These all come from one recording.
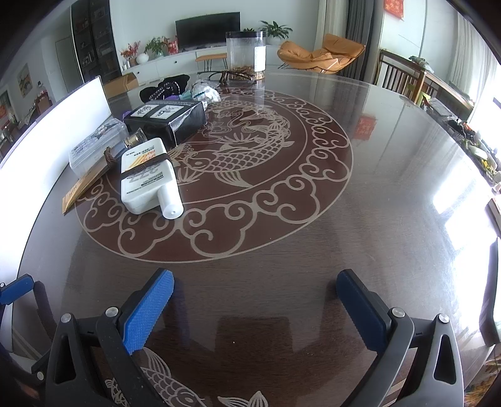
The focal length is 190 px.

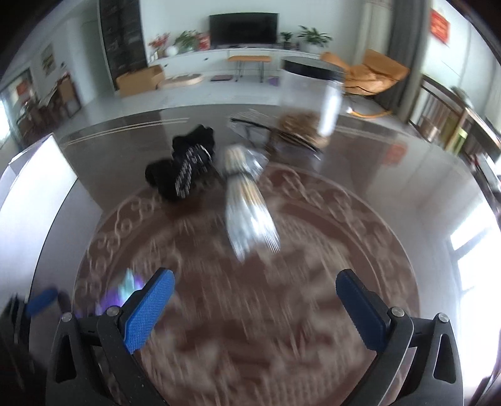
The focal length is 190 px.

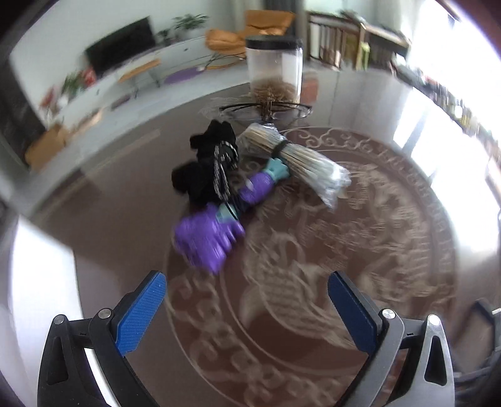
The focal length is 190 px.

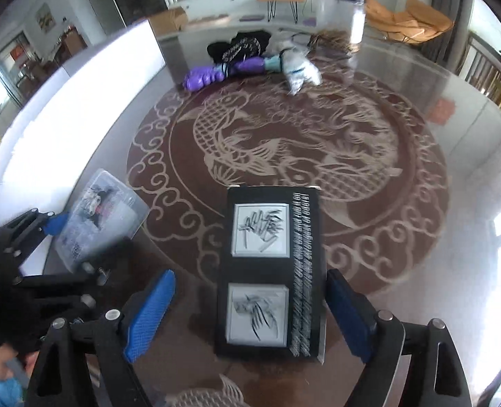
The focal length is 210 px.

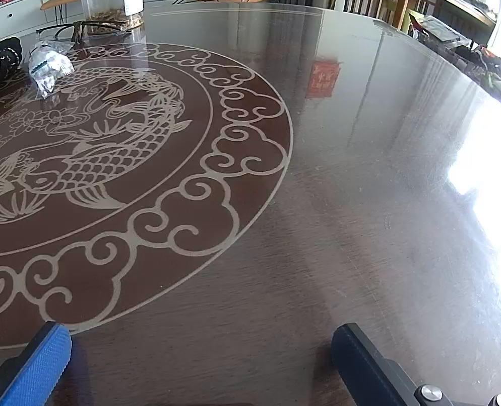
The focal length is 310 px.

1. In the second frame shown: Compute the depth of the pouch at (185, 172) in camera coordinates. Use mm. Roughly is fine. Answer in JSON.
{"value_mm": 187}
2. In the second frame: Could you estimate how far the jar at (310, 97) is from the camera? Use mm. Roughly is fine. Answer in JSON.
{"value_mm": 208}
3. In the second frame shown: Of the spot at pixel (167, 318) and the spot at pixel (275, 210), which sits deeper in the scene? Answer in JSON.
{"value": "spot at pixel (275, 210)"}
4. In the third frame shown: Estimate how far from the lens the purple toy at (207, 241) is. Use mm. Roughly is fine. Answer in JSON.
{"value_mm": 154}
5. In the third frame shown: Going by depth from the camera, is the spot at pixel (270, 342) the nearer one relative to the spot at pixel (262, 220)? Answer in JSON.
{"value": true}
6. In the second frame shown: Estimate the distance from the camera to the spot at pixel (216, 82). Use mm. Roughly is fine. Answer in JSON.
{"value_mm": 1911}
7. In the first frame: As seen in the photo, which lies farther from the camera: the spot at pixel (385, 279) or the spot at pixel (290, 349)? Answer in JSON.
{"value": "spot at pixel (385, 279)"}
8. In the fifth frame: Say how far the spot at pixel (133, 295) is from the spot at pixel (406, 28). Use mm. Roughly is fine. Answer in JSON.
{"value_mm": 2380}
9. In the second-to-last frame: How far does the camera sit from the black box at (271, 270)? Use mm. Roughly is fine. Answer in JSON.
{"value_mm": 103}
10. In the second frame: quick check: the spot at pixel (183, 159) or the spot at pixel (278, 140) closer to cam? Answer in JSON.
{"value": "spot at pixel (183, 159)"}
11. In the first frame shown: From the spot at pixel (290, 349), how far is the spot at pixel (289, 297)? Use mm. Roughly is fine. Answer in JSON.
{"value_mm": 33}
